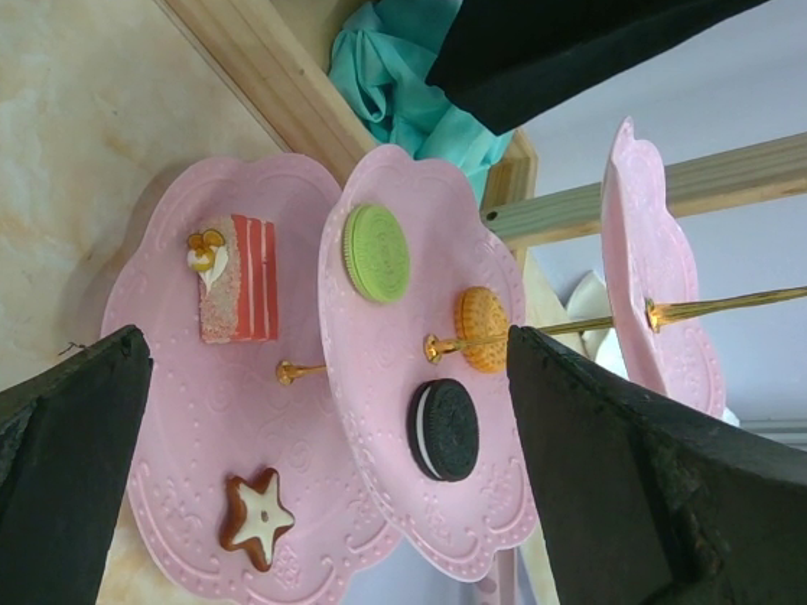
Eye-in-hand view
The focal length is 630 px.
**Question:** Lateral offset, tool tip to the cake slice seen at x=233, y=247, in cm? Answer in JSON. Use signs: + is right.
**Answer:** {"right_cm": -4.8}

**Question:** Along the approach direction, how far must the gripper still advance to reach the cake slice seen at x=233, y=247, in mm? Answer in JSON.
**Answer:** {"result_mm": 127}

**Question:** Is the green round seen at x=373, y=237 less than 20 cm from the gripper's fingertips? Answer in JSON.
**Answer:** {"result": true}

